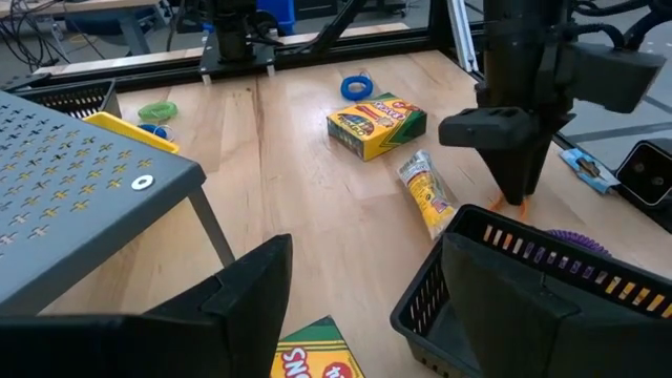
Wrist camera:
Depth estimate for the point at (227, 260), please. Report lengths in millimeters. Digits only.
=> 209
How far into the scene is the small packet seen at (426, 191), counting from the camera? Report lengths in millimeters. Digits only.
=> 297
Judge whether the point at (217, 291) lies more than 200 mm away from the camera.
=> no
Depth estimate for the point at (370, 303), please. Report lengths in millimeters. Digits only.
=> 248
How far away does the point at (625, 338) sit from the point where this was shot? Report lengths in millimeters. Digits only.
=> 46
